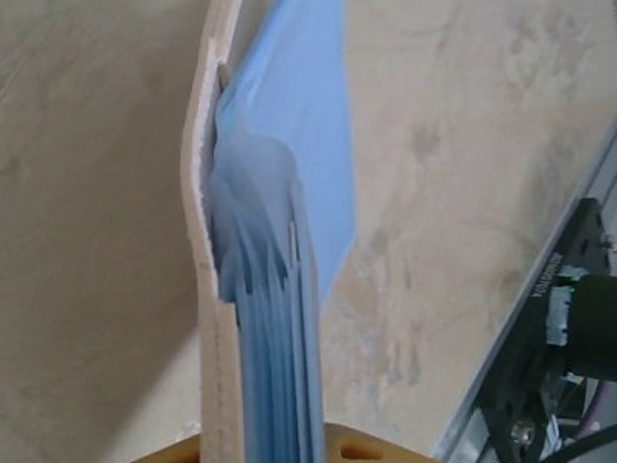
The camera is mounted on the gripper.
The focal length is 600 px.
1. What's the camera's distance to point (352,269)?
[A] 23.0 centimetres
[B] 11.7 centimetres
[A] 23.0 centimetres
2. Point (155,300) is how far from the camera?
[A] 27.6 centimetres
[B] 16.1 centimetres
[B] 16.1 centimetres
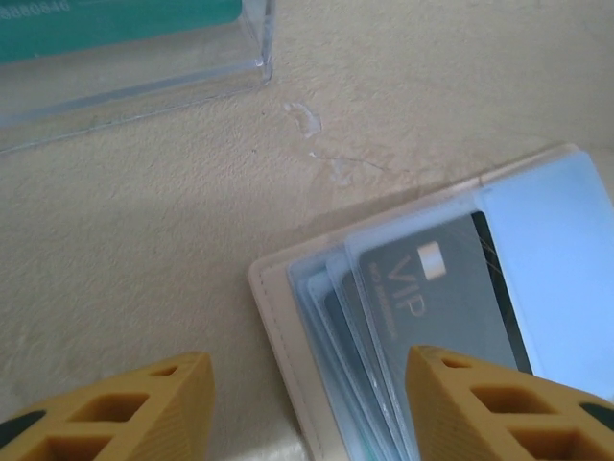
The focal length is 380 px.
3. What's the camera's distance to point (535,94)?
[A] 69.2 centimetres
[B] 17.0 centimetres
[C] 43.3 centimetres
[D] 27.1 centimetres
[B] 17.0 centimetres
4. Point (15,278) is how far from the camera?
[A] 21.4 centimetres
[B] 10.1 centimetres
[B] 10.1 centimetres
